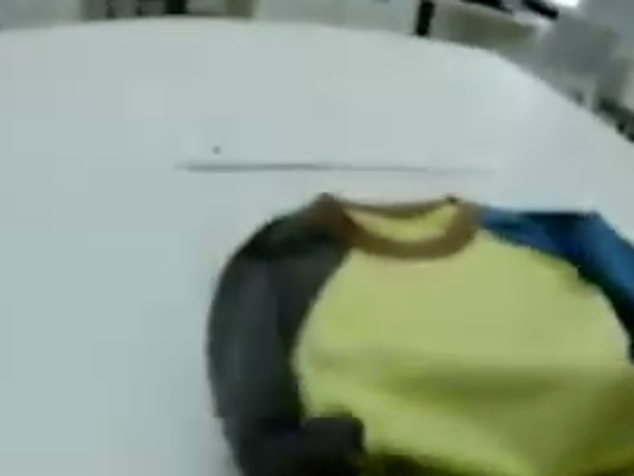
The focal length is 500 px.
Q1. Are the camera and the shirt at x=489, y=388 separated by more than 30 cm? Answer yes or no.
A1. no

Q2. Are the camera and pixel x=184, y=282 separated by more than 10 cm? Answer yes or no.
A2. yes

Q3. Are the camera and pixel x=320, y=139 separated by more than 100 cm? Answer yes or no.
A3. no

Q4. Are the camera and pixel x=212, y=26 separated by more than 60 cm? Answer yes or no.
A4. yes

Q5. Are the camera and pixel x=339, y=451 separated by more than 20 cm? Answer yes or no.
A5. no

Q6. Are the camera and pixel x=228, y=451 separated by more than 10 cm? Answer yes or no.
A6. yes

